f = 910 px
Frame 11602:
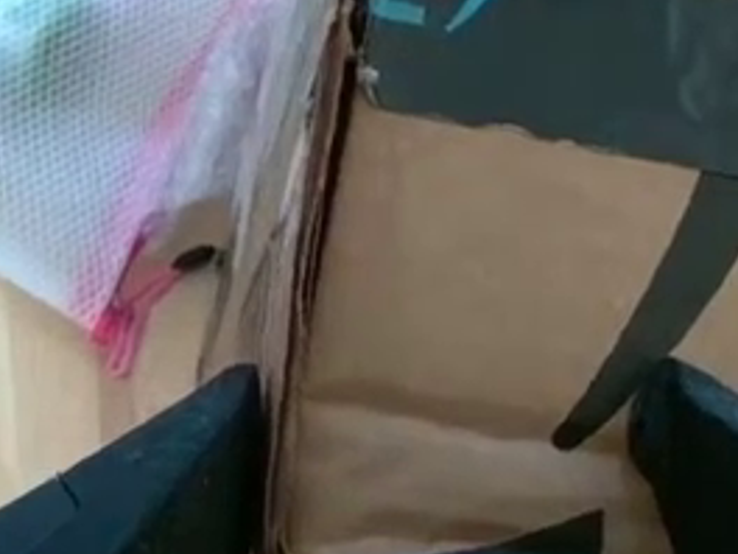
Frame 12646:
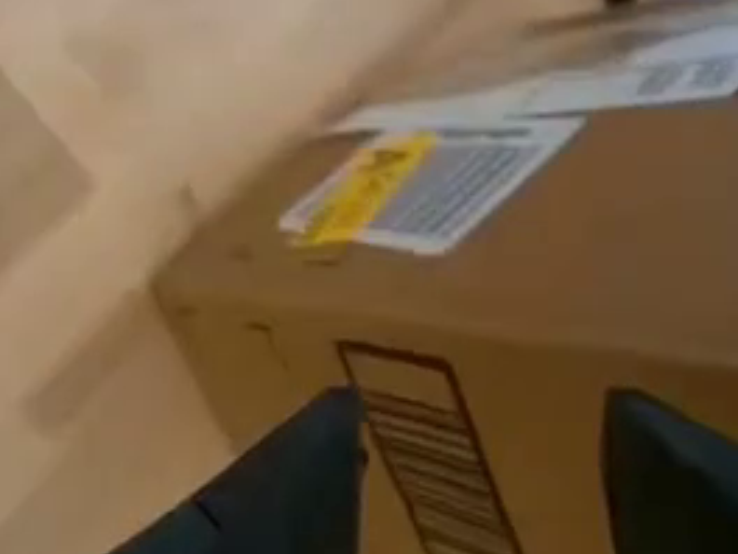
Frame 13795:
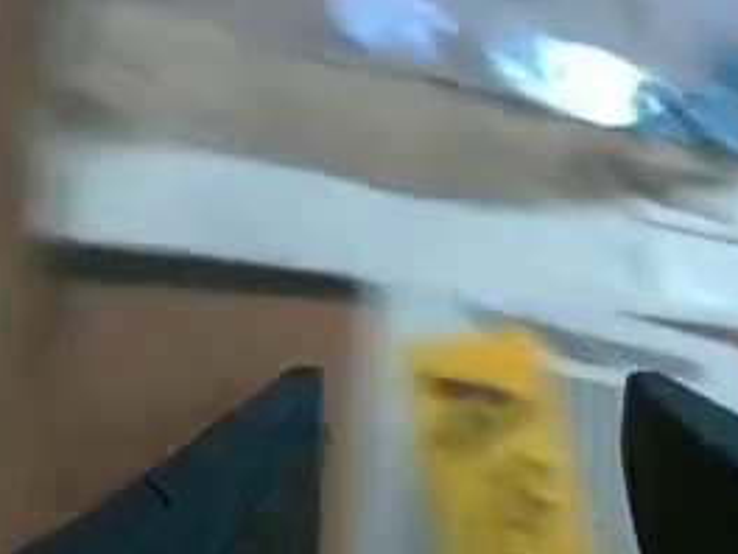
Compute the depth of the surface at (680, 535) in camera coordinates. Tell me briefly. The surface at (680, 535) has a depth from the camera of 8.7 cm.
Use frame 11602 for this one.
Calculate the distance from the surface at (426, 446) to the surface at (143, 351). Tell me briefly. The surface at (143, 351) lies at a distance from the surface at (426, 446) of about 26.0 cm.
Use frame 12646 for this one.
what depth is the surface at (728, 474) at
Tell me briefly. Relative to the camera, the surface at (728, 474) sits at a depth of 7.5 cm.
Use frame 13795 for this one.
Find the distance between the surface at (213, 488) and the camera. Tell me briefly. From the lens, the surface at (213, 488) is about 7.4 cm away.
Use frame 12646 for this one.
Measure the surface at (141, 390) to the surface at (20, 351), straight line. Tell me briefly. Measured in 3D, the distance from the surface at (141, 390) to the surface at (20, 351) is 3.7 cm.
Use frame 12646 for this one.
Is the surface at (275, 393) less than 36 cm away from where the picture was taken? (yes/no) Yes
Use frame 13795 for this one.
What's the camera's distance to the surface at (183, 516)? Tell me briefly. The surface at (183, 516) sits 6.9 cm from the camera.
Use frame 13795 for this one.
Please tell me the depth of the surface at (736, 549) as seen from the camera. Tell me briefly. From the lens, the surface at (736, 549) is about 7.5 cm away.
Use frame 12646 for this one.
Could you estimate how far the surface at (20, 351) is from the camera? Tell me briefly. Looking through the camera, the surface at (20, 351) is about 23.9 cm away.
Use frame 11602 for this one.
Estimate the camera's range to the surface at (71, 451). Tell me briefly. The surface at (71, 451) lies at roughly 32.9 cm from the camera.
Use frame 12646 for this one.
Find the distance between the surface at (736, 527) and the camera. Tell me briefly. From the lens, the surface at (736, 527) is about 6.8 cm away.
